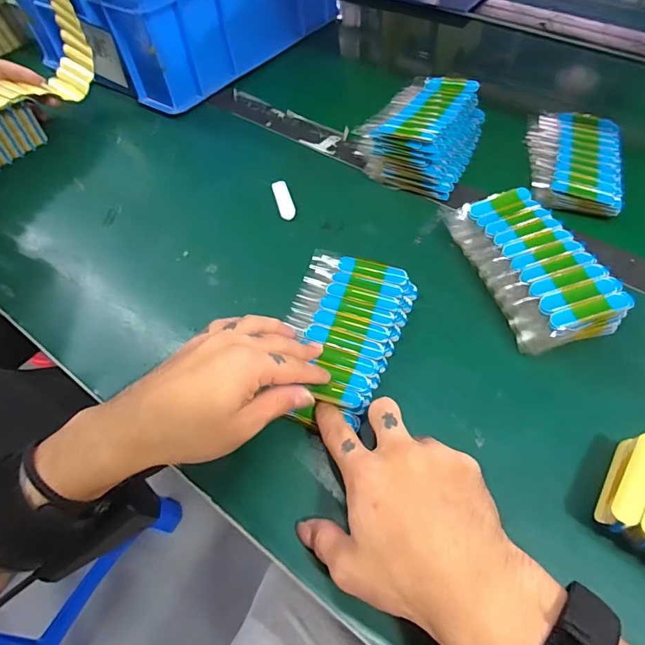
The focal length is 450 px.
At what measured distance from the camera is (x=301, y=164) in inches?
20.25

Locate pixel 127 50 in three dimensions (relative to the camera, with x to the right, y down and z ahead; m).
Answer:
(-0.238, -0.337, 0.556)

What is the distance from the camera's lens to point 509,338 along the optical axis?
0.36m

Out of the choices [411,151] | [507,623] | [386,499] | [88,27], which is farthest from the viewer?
[88,27]

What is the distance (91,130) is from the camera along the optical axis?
0.58 m

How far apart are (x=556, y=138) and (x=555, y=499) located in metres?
0.40

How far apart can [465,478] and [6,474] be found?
9.66 inches

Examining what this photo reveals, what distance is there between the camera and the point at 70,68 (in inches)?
23.38

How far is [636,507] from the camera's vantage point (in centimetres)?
25.6

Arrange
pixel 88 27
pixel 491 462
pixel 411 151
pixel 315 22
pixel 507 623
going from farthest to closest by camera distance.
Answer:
pixel 315 22
pixel 88 27
pixel 411 151
pixel 491 462
pixel 507 623

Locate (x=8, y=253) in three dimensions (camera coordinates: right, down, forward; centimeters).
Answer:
(-31.8, -7.2, 48.1)

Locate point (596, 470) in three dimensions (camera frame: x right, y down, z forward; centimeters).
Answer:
(19.0, 10.2, 30.4)

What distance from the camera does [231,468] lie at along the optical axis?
0.35 metres

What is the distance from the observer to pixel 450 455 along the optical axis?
26.3cm

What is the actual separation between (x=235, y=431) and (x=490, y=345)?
0.21 m

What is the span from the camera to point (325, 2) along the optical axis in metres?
0.70

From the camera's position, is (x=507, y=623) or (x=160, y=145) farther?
(x=160, y=145)

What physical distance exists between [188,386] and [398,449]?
0.13 m

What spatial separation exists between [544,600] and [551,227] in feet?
0.97

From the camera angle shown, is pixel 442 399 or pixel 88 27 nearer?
pixel 442 399

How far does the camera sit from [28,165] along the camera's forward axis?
0.56m

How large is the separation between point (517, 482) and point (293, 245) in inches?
11.22

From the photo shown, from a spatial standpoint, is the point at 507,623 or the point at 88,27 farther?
the point at 88,27
